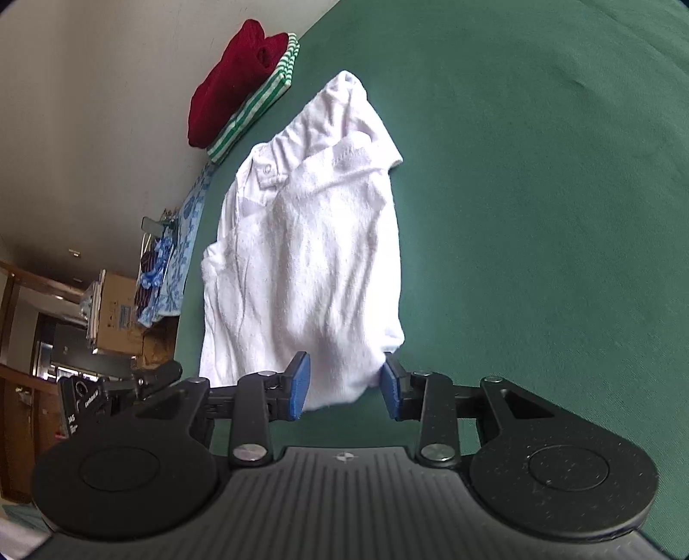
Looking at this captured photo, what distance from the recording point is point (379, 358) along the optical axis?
0.143 m

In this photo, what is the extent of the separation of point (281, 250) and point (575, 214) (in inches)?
7.44

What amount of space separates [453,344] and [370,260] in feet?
0.207

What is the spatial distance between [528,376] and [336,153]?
0.582ft

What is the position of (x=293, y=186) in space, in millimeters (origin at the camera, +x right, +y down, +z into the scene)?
(-39, -69, 222)

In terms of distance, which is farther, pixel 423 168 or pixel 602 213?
pixel 423 168

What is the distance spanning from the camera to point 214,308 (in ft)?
1.004

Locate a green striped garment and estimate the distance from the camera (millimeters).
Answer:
(259, 112), 477 millimeters

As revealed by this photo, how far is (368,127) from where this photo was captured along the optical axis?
0.203m

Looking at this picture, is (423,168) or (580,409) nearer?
(580,409)

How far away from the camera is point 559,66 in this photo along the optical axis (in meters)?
0.124

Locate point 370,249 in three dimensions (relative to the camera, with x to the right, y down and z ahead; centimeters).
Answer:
(1.3, -1.9, 17.9)

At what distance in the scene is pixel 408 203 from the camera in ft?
0.631

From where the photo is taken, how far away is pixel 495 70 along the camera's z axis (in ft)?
0.522

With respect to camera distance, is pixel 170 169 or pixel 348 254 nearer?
pixel 348 254

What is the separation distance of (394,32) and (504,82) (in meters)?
0.178

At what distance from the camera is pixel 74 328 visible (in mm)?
2222

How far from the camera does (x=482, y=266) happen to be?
14.6 cm
